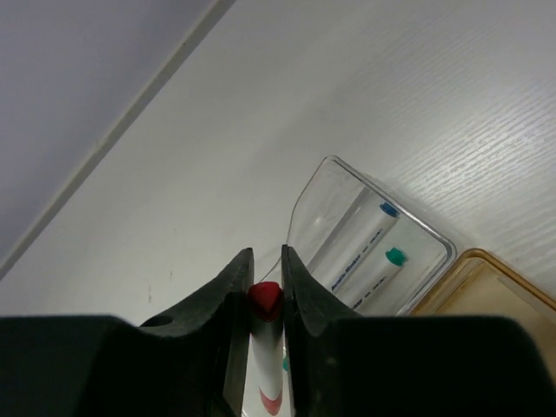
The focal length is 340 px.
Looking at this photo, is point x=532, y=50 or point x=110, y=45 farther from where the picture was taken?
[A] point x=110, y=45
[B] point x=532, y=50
A
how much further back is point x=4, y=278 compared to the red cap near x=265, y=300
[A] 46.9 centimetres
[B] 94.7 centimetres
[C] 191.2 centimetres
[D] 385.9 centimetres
A
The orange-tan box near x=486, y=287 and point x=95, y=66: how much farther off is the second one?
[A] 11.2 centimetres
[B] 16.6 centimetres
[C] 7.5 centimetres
B
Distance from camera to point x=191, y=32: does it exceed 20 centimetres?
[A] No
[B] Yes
B
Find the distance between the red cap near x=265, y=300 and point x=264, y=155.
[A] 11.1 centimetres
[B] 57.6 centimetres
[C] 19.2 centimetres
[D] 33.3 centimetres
C
